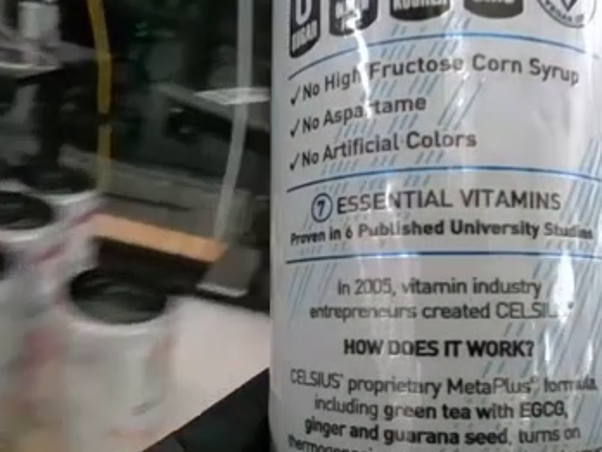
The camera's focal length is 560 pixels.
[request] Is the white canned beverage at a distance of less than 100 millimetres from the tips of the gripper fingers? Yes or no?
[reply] yes
